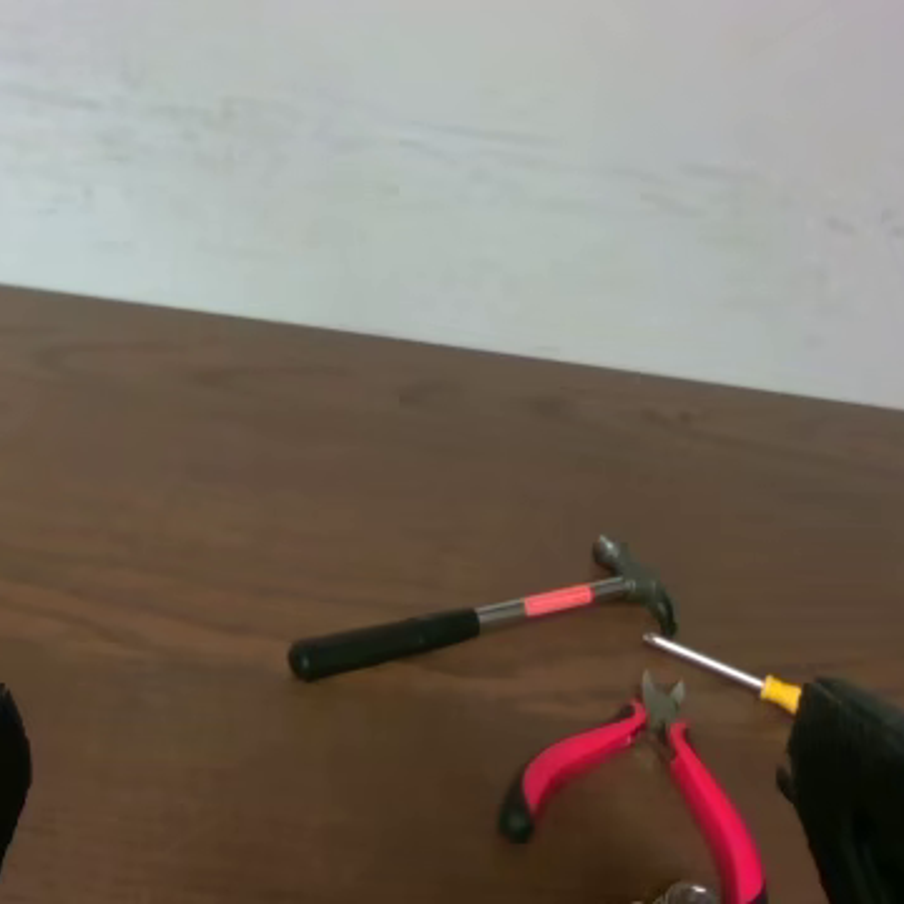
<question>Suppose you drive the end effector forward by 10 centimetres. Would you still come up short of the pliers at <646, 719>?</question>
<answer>yes</answer>
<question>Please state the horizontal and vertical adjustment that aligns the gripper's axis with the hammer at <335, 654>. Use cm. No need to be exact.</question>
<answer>left by 2 centimetres; down by 14 centimetres</answer>
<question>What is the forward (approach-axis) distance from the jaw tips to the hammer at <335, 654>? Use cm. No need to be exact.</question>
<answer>19 centimetres</answer>
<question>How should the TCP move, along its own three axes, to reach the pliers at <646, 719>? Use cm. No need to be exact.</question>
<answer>right by 10 centimetres; down by 15 centimetres; forward by 17 centimetres</answer>
